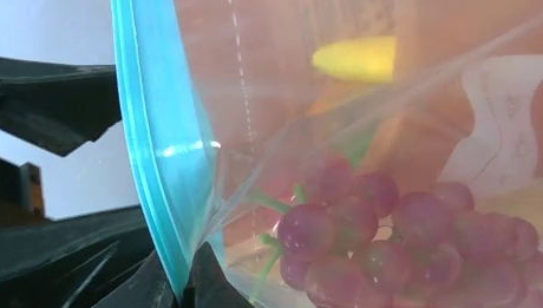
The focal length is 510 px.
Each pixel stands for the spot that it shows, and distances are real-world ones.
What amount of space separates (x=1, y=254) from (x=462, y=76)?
264mm

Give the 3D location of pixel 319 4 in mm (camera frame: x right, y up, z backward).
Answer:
(30, 98, -345)

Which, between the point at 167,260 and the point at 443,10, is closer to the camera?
the point at 167,260

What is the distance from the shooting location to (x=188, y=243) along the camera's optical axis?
0.396 feet

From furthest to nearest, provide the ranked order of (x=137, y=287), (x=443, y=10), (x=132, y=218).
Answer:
(x=443, y=10) > (x=132, y=218) > (x=137, y=287)

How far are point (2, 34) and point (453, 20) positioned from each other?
681 millimetres

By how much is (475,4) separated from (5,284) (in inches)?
11.60

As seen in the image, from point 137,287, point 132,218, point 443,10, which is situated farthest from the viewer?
point 443,10

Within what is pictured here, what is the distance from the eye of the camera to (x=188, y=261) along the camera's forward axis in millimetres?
118

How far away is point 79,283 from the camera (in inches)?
6.79

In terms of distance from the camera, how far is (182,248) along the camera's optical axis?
0.389 feet

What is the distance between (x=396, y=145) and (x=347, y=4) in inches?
4.01

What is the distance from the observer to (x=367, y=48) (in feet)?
1.082

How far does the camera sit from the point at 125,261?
0.592ft

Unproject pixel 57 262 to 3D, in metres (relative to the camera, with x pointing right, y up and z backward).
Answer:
(-0.072, -0.036, -0.160)

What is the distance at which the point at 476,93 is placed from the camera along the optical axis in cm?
30.7

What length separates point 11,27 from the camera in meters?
0.751

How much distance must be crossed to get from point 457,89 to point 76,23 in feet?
2.216

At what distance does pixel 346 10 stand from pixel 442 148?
0.109m

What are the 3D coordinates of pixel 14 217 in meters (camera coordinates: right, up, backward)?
(-0.110, -0.027, -0.204)

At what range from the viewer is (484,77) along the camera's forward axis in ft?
1.009

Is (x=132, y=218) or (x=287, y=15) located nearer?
(x=132, y=218)
